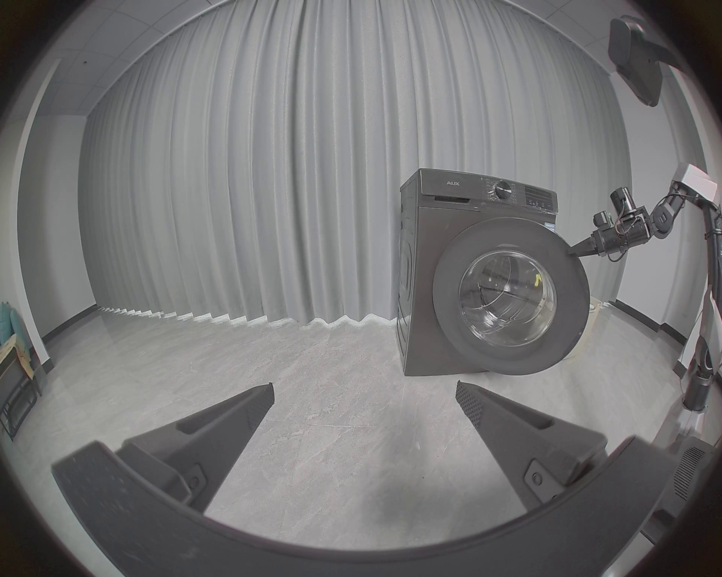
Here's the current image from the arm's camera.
[request] How far into the scene is the point at <505, 198>, counting from the camera? I need it in mm. Use a full sentence.
[reply] The distance between the lens and the point at <505, 198> is 526 mm.
[request] Is the point at <529, 323> in excess of 300 mm from the lens? Yes or no?
[reply] Yes
[request] Taking depth into account, what's the distance between the point at <345, 421> and the point at <302, 452>? I need it in mm. Reply in plain English.
[reply] Straight-line distance, the point at <345, 421> to the point at <302, 452>: 190 mm.
[request] Which of these is closer to the viewer: the point at <345, 421> or the point at <448, 125>? Use a full sentence.
[reply] Of the point at <345, 421> and the point at <448, 125>, the camera is closer to the point at <345, 421>.
